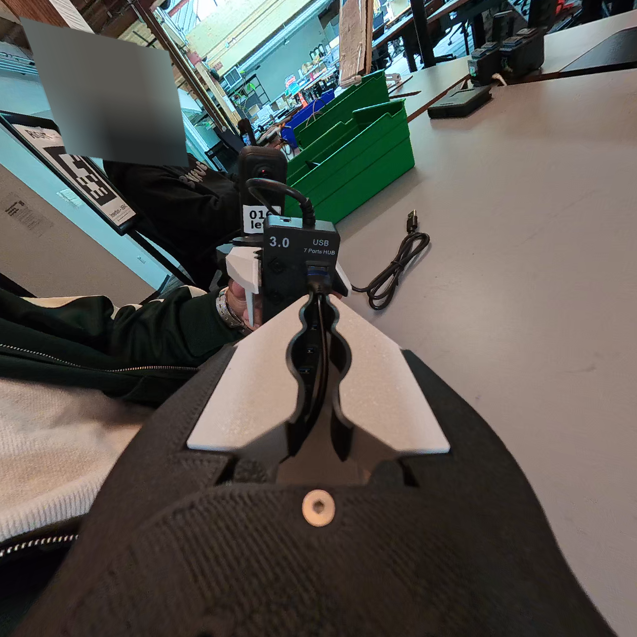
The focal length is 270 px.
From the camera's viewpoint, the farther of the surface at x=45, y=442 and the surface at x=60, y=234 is the surface at x=60, y=234.
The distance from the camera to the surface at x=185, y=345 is 0.390m.
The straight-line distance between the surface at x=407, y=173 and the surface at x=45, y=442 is 0.594m.
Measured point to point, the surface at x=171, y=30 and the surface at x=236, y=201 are 6.445m apart.
